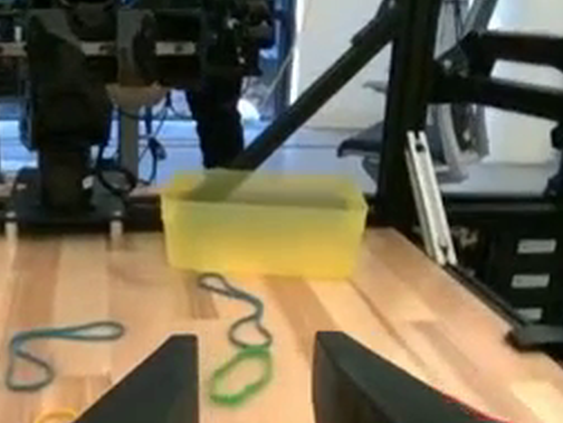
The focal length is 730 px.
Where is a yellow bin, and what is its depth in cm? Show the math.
Pixel: (253, 222)
Edge pixels: (164, 218), (363, 230)
Apparent size = √((363 − 164)² + (230 − 218)²) = 199 px
Actual size ≈ 17.9 cm
Depth = focal length × actual size / apparent size = 730 × 17.9 / 199 = 65.7 cm
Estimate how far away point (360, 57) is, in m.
0.76
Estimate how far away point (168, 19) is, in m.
0.59
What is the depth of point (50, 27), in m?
0.55
